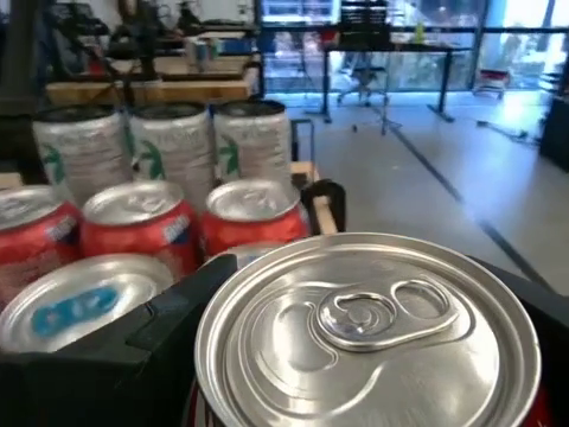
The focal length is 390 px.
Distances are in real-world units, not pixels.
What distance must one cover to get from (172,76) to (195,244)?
4.550ft

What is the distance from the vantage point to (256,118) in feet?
0.93

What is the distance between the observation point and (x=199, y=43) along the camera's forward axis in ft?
5.40

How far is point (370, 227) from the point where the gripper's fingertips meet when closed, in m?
2.13

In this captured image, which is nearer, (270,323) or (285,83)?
(270,323)

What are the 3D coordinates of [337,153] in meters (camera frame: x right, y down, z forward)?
(0.464, -0.518, 3.295)

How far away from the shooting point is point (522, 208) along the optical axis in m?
2.36

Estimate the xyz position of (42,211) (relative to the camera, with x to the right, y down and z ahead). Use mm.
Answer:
(-137, -1, 232)

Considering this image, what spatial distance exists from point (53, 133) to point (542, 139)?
359.6cm

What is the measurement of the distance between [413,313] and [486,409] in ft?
0.06

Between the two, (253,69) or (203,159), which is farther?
(253,69)

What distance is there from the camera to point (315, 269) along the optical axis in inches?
3.35

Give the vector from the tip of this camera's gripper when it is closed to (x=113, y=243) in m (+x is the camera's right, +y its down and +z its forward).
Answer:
(-0.112, -0.001, 0.108)

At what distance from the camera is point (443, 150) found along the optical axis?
134.48 inches

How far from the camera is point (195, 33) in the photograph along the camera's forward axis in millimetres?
2004

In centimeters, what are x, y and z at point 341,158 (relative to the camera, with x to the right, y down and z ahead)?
(49.1, -46.4, 320.0)

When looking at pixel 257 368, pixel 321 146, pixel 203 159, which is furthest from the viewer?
pixel 321 146

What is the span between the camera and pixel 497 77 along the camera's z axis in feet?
12.84

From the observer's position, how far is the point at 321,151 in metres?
3.36

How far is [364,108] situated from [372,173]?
5.789ft

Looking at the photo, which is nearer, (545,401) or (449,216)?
(545,401)

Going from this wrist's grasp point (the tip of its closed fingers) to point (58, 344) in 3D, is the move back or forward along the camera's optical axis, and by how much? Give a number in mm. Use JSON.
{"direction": "forward", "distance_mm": 22}

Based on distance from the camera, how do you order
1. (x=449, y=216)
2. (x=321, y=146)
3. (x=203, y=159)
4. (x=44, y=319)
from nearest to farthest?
(x=44, y=319), (x=203, y=159), (x=449, y=216), (x=321, y=146)

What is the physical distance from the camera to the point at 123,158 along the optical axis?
298 millimetres

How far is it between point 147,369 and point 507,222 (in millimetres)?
2538

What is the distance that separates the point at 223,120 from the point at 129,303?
0.562ft

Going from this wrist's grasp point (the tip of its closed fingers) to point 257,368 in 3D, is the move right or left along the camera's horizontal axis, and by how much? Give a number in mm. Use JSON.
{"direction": "left", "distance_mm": 25}
